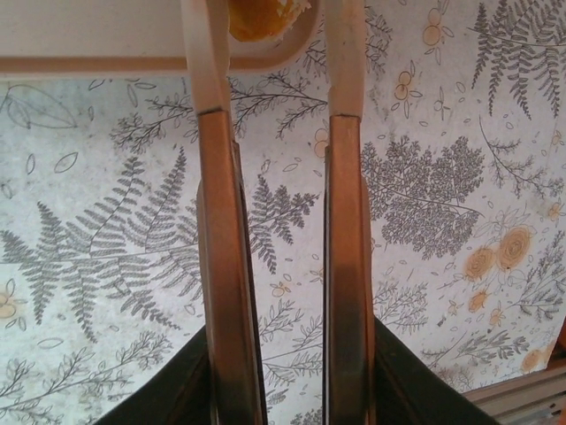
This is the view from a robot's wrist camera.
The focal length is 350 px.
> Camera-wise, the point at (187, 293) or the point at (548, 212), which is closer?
the point at (187, 293)
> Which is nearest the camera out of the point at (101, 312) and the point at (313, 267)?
the point at (101, 312)
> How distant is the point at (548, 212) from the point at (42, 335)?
15.0 inches
